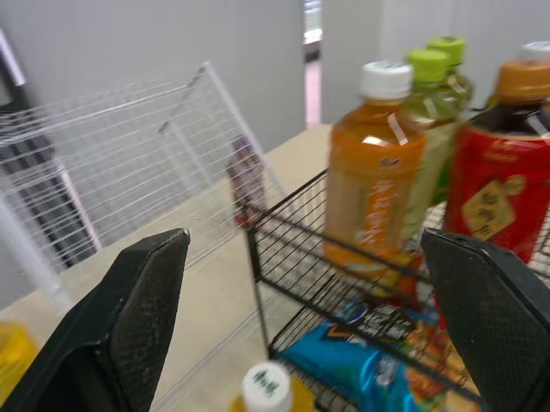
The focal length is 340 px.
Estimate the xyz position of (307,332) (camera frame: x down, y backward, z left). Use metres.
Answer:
(0.137, -0.366, -0.033)

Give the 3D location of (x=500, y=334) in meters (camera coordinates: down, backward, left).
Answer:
(0.026, -0.067, -0.045)

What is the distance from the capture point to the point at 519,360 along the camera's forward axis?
0.063m

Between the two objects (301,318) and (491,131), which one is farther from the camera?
(301,318)

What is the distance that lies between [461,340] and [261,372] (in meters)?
0.152

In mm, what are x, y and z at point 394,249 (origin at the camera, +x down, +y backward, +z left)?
(31, -245, -86)

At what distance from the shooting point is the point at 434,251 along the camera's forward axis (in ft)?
0.314

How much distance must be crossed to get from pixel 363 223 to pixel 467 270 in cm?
14.9

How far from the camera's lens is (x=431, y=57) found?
0.744ft

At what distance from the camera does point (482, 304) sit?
73 mm

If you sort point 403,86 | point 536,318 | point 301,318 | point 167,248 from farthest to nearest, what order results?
point 301,318, point 403,86, point 167,248, point 536,318

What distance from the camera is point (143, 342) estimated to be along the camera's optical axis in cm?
6.8

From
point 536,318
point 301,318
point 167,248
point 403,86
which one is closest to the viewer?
point 536,318

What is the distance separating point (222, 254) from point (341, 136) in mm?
352

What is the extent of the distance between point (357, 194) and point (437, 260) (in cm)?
12.5

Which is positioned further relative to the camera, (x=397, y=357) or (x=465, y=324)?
(x=397, y=357)

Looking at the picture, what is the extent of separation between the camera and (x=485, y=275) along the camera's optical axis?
7.2 cm

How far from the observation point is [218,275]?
481 mm

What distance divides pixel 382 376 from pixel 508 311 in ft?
0.786

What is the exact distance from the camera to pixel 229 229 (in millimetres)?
565

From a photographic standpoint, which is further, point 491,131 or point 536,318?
point 491,131

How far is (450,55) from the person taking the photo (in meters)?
0.264
